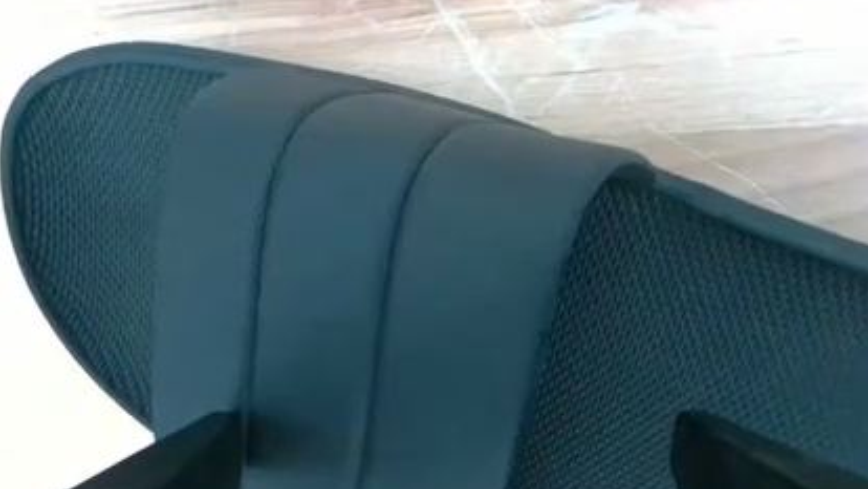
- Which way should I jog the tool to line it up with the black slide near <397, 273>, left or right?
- Left!
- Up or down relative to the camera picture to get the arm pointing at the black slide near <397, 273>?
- Go up.
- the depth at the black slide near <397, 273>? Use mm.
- I'd say 105 mm.
